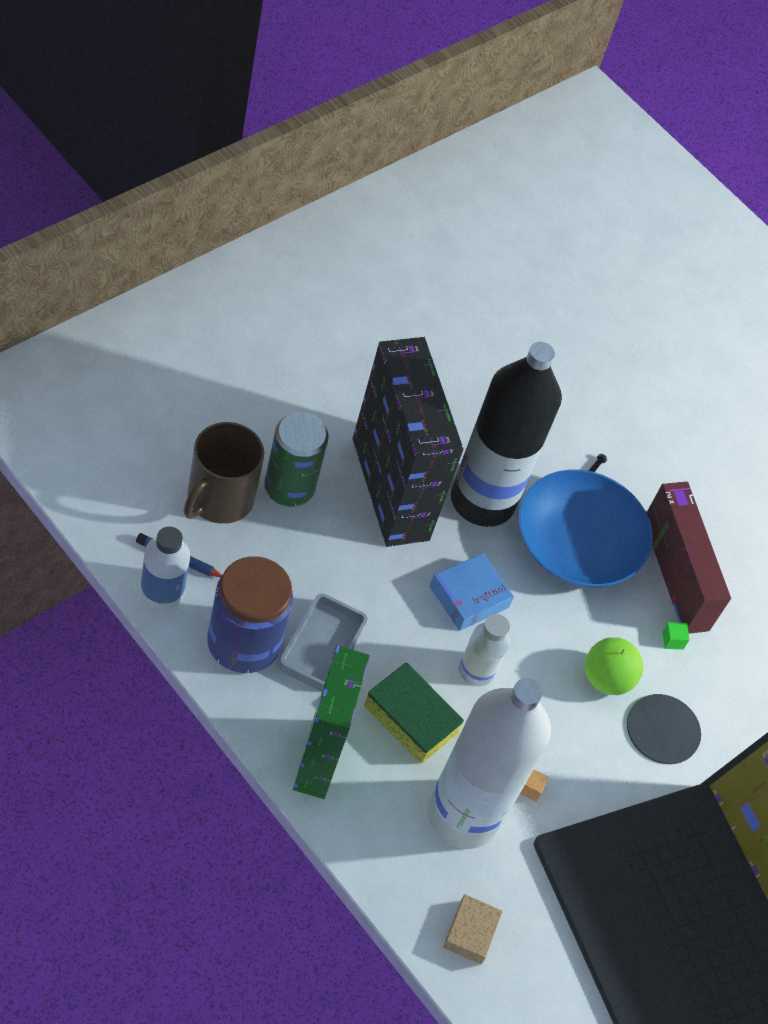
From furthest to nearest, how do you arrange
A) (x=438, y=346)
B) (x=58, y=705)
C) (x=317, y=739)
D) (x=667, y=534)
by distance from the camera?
(x=58, y=705) → (x=438, y=346) → (x=667, y=534) → (x=317, y=739)

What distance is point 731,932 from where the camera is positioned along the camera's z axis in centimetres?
203.9

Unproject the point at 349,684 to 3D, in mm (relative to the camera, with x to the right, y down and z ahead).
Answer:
(-37, 187, 1930)

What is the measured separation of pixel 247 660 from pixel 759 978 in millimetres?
688

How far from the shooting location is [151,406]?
2.314 metres

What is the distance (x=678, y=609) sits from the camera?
2.271 m

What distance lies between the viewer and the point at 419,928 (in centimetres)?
198.9

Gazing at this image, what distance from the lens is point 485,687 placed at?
7.128 feet

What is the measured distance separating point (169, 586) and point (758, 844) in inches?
29.61

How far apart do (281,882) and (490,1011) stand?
2.920ft

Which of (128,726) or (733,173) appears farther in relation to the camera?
(733,173)

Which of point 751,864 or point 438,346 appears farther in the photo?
point 438,346

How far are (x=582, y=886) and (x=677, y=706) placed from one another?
283 mm

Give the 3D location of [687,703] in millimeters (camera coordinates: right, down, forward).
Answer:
(377, 238, 2210)

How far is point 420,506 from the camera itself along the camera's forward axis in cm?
219.4

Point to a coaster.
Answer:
(664,729)

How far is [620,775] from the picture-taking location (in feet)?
7.018

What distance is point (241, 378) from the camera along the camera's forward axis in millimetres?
2364
